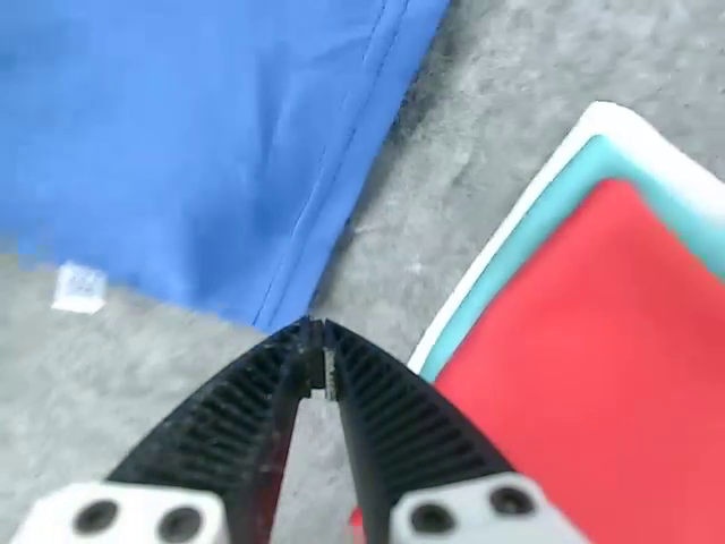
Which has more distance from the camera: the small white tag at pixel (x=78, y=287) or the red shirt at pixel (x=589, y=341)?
the small white tag
